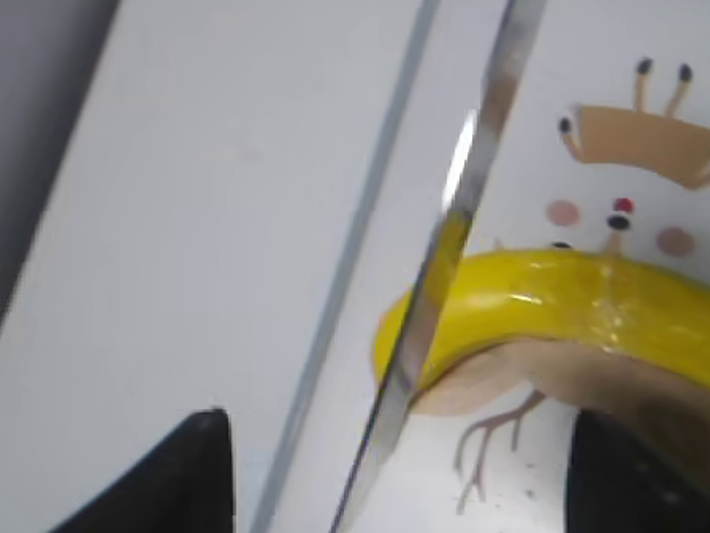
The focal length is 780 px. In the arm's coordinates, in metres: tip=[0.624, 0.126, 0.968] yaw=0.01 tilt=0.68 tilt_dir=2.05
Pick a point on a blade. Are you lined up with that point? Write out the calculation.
Blade: pixel (476, 153)
Spot straight below the gripper: (570, 463)
Gap right in the image ~ -0.034 m
Gap up in the image ~ 0.132 m
Image right, in the arm's axes = (cos(yaw), sin(yaw)) = (cos(0.01), sin(0.01)) = (1.000, 0.010)
Image up, in the arm's axes = (-sin(yaw), cos(yaw)) = (-0.010, 1.000)
Move = gap right * image right + gap up * image up = -0.034 * (1.000, 0.010) + 0.132 * (-0.010, 1.000) = (-0.035, 0.132) m
New position = tip + move = (0.624, 0.126) + (-0.035, 0.132) = (0.589, 0.258) m
Length of the move = sqrt((-0.035)**2 + 0.132**2) = 0.137 m
Lined up (within 0.02 m)? 0.137 >= 0.02, so no
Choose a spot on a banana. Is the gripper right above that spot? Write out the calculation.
Banana: pixel (612, 303)
Spot straight below the gripper: (570, 463)
Gap right in the image ~ 0.021 m
Gap up in the image ~ 0.060 m
Image right, in the arm's axes = (cos(yaw), sin(yaw)) = (cos(0.01), sin(0.01)) = (1.000, 0.010)
Image up, in the arm's axes = (-sin(yaw), cos(yaw)) = (-0.010, 1.000)
Move = gap right * image right + gap up * image up = 0.021 * (1.000, 0.010) + 0.060 * (-0.010, 1.000) = (0.020, 0.060) m
New position = tip + move = (0.624, 0.126) + (0.020, 0.060) = (0.644, 0.186) m
Length of the move = sqrt(0.020**2 + 0.060**2) = 0.063 m
Lined up (within 0.02 m)? 0.063 >= 0.02, so no
